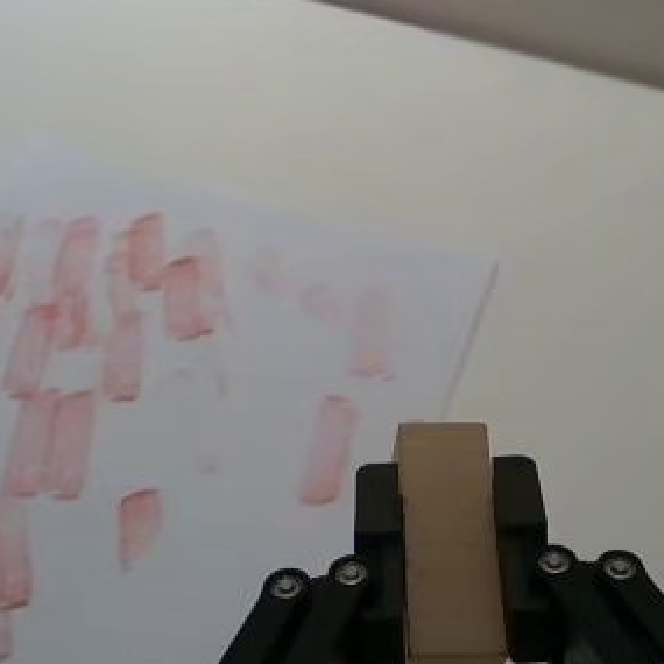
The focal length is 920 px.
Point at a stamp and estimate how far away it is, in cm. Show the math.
Position in the image: (448, 567)
Opposite edges: (405, 551), (496, 547)
Span in the image = √((496 - 405)² + (551 - 547)²) = 91 px
True span ≈ 1.6 cm
Depth = focal length × true span / span in the image = 920 × 1.6 / 91 = 16.2 cm
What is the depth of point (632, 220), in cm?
38.8
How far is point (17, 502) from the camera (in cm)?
29.2
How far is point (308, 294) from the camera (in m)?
0.355
